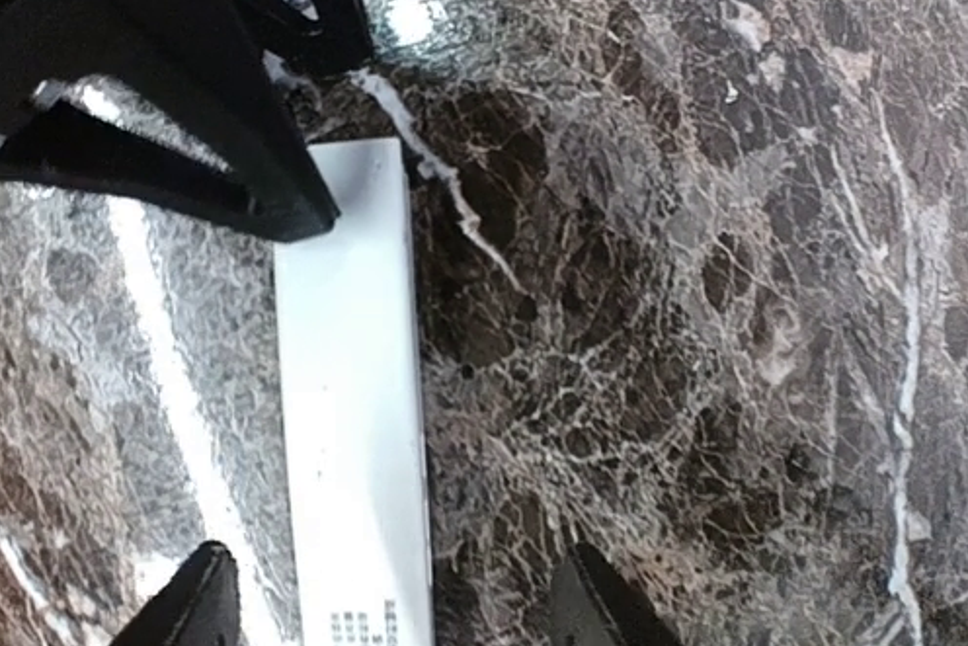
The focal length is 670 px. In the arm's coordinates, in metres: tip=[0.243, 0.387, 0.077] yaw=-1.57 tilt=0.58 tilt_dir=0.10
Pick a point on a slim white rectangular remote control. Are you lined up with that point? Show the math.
Slim white rectangular remote control: pixel (346, 280)
Where the gripper would land: (411, 509)
Gap right in the image ≈ -0.013 m
Gap up in the image ≈ 0.048 m
Image right, in the arm's axes = (cos(yaw), sin(yaw)) = (cos(-1.57), sin(-1.57)) = (0.001, -1.000)
Image up, in the arm's axes = (-sin(yaw), cos(yaw)) = (1.000, 0.001)
Move = gap right × image right + gap up × image up = -0.013 × (0.001, -1.000) + 0.048 × (1.000, 0.001) = (0.048, 0.013) m
Target = tip + move = (0.243, 0.387) + (0.048, 0.013) = (0.291, 0.400) m
Length of the move = √(0.048² + 0.013²) = 0.050 m
Lined up (within 0.02 m)? 0.050 ≥ 0.02, so no
